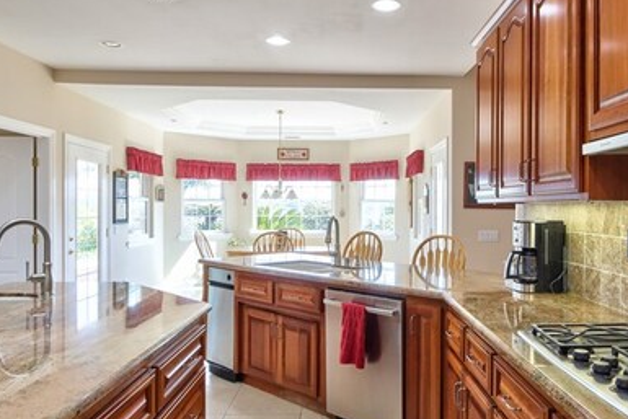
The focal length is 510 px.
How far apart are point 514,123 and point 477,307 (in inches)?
32.2

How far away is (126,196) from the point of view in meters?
6.87

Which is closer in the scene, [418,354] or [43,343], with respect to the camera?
[43,343]

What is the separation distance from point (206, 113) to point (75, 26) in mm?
3805

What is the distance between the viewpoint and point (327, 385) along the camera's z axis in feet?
10.1

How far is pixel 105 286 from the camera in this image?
8.60 ft

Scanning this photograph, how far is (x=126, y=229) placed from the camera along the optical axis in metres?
6.90

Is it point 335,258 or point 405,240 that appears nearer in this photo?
point 335,258

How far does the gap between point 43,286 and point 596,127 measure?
2354mm

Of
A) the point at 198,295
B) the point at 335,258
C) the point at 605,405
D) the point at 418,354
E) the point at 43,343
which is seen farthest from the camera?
the point at 198,295

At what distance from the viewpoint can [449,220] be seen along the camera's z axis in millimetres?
5113

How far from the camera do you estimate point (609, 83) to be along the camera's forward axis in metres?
1.36

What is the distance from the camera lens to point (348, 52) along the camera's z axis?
4307 mm

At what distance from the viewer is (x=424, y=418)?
253cm

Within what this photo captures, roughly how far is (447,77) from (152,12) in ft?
9.08

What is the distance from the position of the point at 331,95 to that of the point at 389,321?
3.19 meters

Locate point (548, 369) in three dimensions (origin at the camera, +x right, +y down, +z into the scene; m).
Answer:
(0.59, 0.40, 1.21)

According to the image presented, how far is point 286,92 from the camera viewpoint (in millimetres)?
5221

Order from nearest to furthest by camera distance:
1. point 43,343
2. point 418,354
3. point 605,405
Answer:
1. point 605,405
2. point 43,343
3. point 418,354

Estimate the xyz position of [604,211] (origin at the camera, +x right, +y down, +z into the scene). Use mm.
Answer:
(1213, 7, 1974)

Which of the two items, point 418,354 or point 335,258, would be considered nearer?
point 418,354

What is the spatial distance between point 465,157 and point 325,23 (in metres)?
2.12

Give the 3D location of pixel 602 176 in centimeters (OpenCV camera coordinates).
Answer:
(95, -11, 155)
